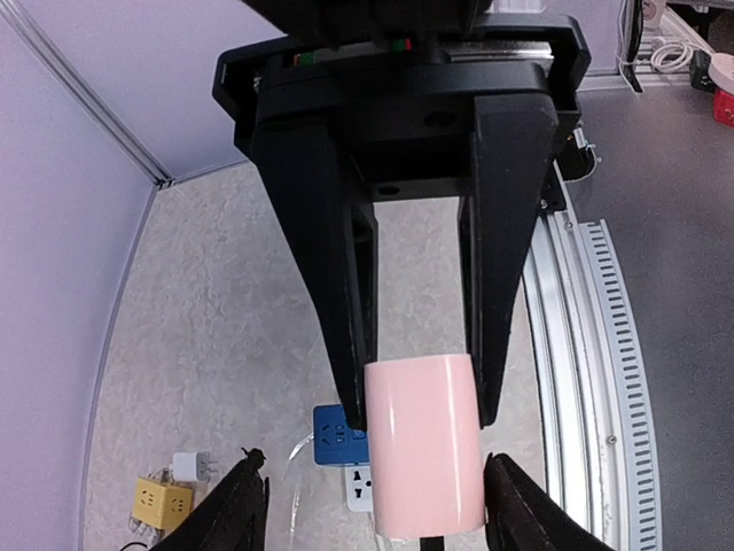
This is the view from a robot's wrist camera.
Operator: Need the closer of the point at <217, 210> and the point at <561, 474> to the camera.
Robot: point at <561, 474>
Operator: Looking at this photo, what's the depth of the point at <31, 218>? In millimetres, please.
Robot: 533
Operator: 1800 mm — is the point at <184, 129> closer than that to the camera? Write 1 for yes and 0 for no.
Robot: 1
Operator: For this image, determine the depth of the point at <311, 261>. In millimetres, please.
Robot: 95
